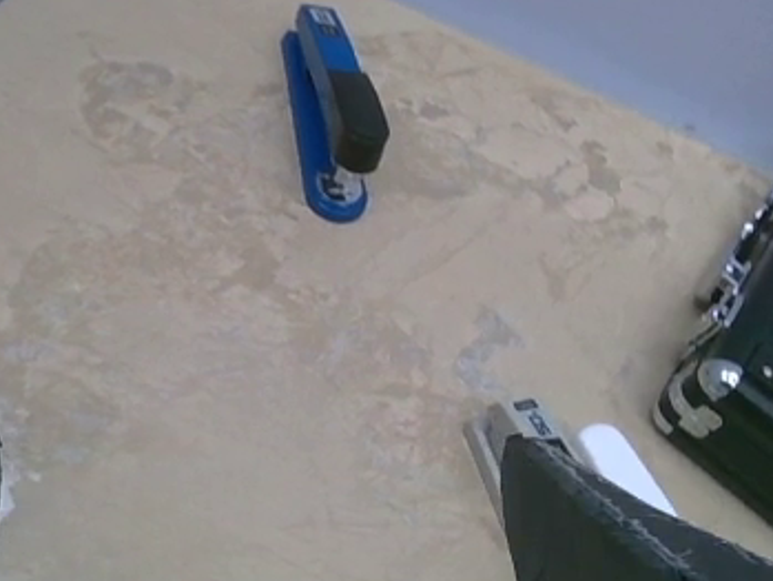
### Is the stapler @ (339,120) inside 6 in of the manipulator's finger tips?
no

